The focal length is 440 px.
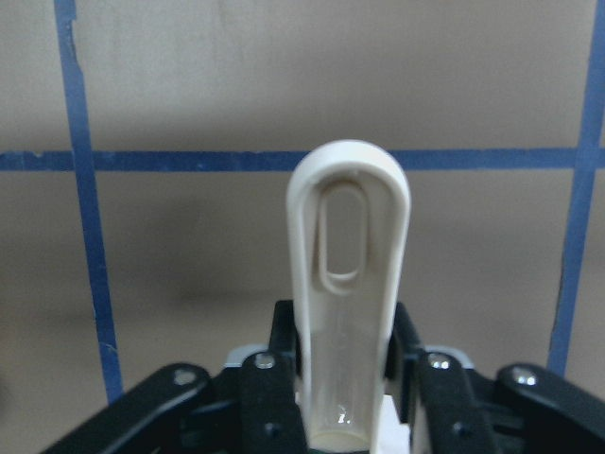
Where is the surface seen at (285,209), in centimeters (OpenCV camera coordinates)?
(-1.1, -0.8, 21.9)

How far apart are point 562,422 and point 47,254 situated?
0.767 feet

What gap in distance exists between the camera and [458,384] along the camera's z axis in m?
0.095

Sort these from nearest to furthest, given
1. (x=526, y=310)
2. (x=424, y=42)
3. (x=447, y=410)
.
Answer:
(x=447, y=410) → (x=424, y=42) → (x=526, y=310)

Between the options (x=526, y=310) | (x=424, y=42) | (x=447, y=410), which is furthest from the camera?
(x=526, y=310)

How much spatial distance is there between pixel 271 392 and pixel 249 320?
5.37 inches

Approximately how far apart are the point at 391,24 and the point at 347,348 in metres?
0.144

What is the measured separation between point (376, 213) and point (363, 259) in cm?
2.0

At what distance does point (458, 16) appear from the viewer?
197 millimetres

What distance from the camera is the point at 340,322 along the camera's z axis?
0.149 metres

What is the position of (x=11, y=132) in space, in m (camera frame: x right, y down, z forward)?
(-0.147, -0.046, 0.217)

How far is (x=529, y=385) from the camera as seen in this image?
100 mm

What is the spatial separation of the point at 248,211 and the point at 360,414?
0.354 feet

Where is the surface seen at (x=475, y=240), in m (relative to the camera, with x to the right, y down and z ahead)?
(0.084, 0.007, 0.216)

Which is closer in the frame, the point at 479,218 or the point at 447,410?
the point at 447,410

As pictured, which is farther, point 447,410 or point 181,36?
point 181,36

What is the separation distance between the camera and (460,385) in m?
0.095

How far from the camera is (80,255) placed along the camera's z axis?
8.91 inches

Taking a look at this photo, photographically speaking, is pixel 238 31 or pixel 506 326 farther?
pixel 506 326

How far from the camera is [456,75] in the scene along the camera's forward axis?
20.1 cm

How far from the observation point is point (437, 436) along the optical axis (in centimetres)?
7.9

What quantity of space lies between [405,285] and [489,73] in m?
0.108

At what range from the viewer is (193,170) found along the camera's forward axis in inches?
8.50
